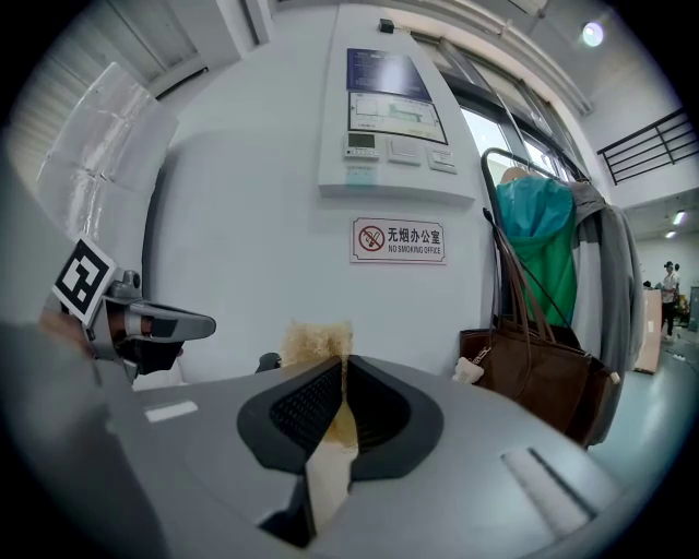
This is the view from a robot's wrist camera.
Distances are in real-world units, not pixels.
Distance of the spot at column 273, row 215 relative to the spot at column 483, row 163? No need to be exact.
Looks like 63 centimetres.
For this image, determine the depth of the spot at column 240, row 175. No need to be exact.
It's about 38 centimetres away.
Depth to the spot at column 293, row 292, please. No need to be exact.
I'd estimate 38 centimetres.
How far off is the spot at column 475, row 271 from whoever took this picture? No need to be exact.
38 centimetres.
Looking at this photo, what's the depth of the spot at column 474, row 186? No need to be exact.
Maybe 36 centimetres.
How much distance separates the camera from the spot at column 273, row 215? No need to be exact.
39 centimetres or so.
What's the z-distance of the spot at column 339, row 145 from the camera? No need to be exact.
Somewhere near 35 centimetres.
